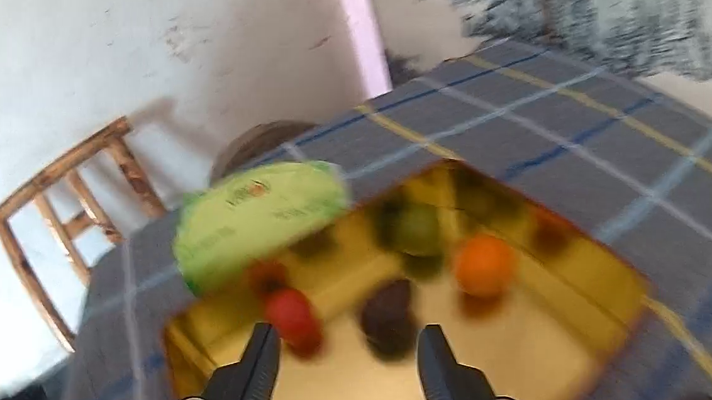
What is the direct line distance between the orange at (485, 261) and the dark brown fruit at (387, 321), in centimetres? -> 6.8 centimetres.
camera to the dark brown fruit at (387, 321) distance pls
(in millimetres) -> 214 millimetres.
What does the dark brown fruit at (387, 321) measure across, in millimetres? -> 31 millimetres.
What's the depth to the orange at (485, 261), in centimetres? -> 22.0 centimetres.
